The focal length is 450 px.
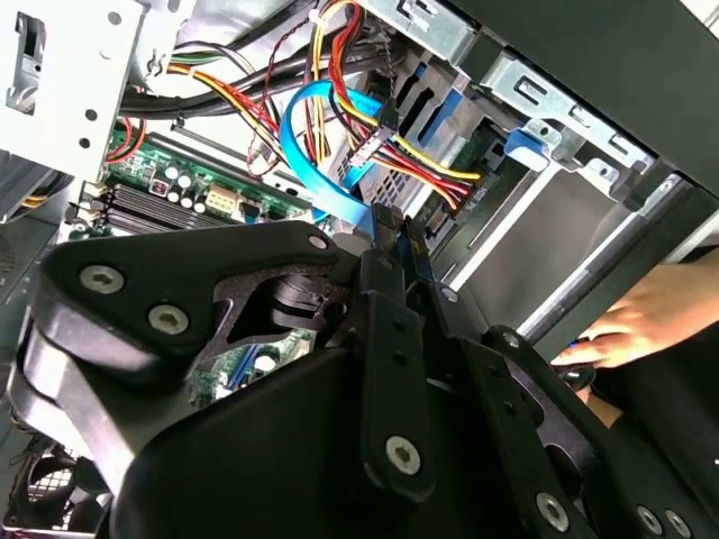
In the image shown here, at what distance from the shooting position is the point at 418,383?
8.0cm

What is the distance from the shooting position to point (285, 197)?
0.331m

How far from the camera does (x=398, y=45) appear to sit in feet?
0.807

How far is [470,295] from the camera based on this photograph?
29.9cm

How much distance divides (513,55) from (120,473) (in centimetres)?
15.0

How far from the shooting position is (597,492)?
89 mm

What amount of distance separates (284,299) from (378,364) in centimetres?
3.8

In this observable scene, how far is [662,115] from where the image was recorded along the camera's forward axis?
0.154m

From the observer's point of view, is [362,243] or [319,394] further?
[362,243]

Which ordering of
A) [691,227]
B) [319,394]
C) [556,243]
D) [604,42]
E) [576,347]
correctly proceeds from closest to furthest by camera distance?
[319,394]
[604,42]
[691,227]
[556,243]
[576,347]

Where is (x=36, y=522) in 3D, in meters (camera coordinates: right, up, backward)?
(-0.214, -0.170, -0.293)

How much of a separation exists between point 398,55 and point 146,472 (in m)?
0.245

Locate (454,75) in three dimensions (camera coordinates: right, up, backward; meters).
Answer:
(0.046, 0.091, -0.210)

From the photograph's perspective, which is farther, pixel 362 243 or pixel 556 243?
pixel 556 243

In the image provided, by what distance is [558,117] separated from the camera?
6.07 inches

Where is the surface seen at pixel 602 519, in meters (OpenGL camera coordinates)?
(0.047, -0.048, -0.084)

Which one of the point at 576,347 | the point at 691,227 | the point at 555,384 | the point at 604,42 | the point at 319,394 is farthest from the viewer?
the point at 576,347

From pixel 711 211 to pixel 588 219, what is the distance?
0.053 metres

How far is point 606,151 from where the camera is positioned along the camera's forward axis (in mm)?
165

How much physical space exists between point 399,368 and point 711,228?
47.6 centimetres

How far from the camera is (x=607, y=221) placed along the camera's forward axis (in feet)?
0.682

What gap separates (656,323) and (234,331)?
17.44 inches

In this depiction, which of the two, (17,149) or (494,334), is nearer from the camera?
(494,334)
